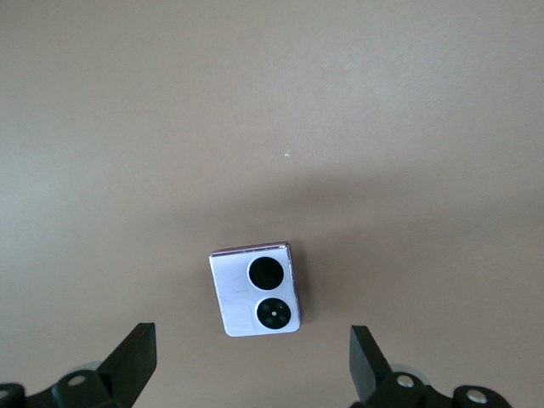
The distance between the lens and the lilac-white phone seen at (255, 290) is 11.9 in.
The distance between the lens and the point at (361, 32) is 10.4 in.
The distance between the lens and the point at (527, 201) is 10.7 in.
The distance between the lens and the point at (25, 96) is 12.2 in.
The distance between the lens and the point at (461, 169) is 10.8 in.
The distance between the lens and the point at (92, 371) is 4.3 in.
